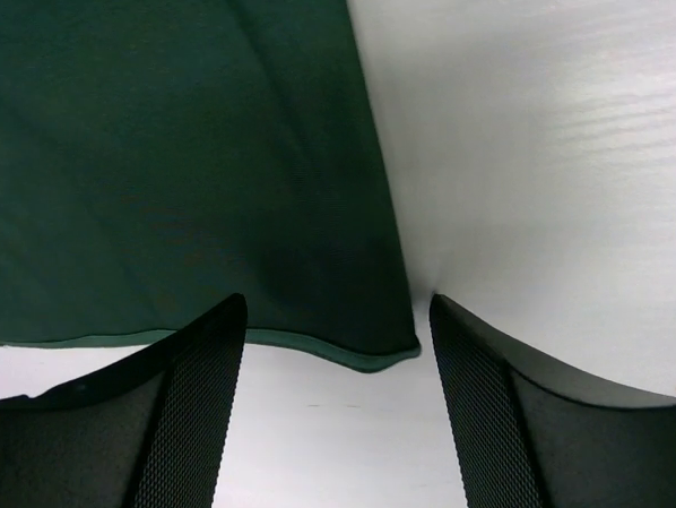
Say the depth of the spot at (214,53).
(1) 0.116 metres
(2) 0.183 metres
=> (1) 0.116 metres
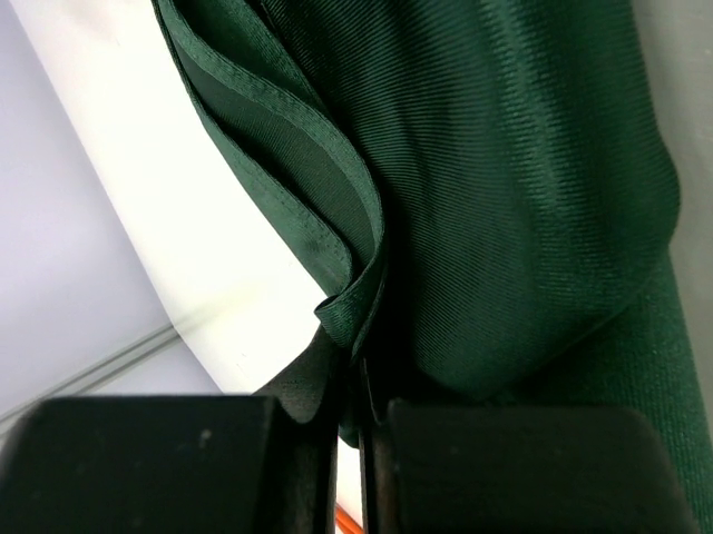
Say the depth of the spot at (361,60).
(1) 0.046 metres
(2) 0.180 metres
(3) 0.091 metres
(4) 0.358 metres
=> (3) 0.091 metres
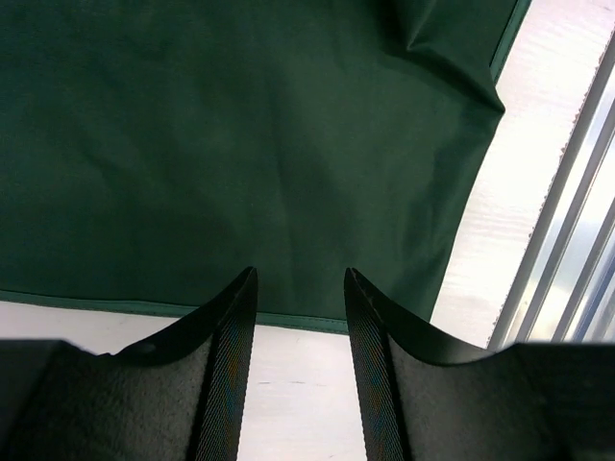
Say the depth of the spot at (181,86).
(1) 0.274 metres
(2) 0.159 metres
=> (2) 0.159 metres
